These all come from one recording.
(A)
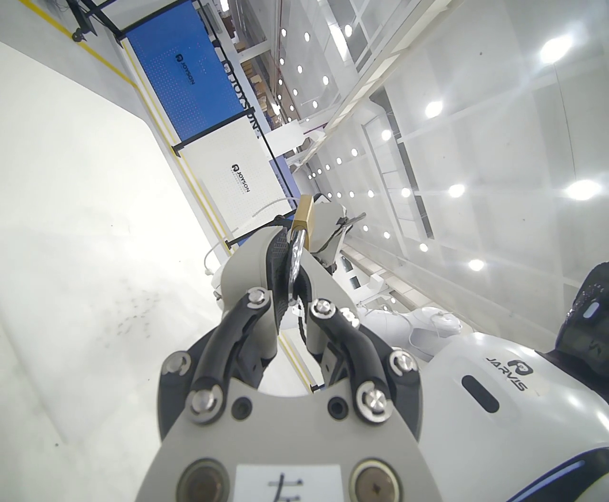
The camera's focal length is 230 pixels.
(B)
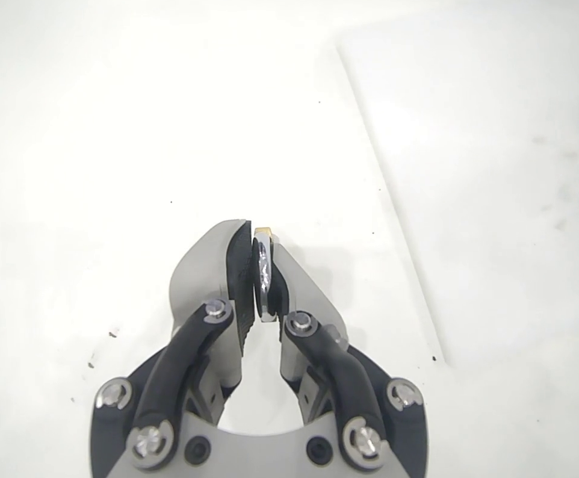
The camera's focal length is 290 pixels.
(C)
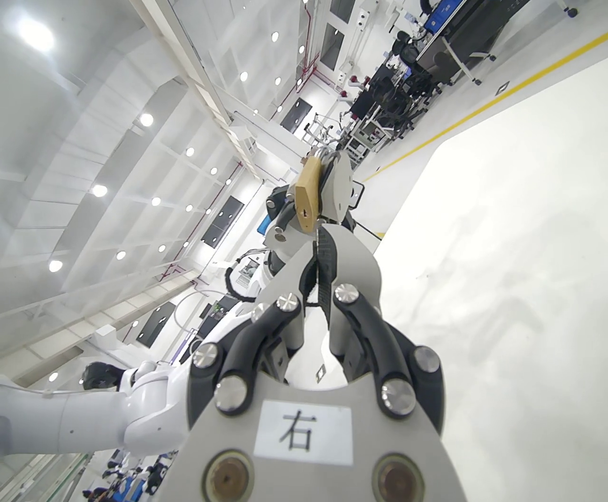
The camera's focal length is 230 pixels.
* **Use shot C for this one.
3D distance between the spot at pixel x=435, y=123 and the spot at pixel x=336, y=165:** 3.5 m
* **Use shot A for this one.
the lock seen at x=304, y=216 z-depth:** 0.2 m
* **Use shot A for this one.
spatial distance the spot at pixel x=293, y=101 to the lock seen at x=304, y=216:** 8.3 m
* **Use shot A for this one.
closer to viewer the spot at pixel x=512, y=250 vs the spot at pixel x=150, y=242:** The spot at pixel x=150, y=242
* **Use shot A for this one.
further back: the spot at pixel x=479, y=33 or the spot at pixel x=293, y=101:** The spot at pixel x=293, y=101
